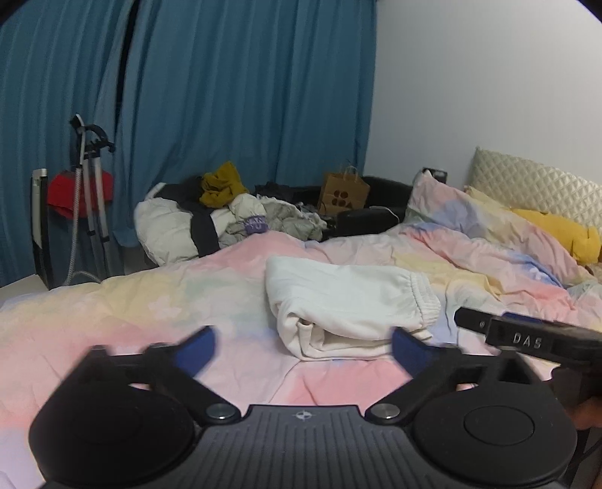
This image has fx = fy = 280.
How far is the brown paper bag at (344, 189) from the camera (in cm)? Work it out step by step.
Actual size ≈ 32.4 cm
Endpoints: (320, 196), (367, 184)
Size in pixels = √((367 - 320)² + (196 - 184)²) = 49 px
Distance = focal length · actual size / size in pixels = 280 · 32.4 / 49 = 185.1 cm
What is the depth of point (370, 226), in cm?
139.8
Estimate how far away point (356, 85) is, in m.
1.804
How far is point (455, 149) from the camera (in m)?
1.474
